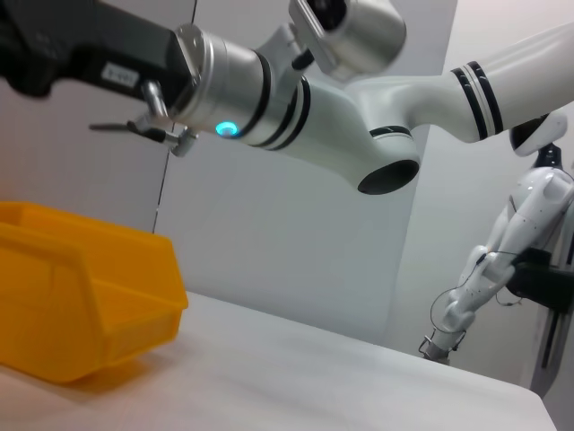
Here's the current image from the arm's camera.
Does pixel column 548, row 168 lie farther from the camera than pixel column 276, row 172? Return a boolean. true
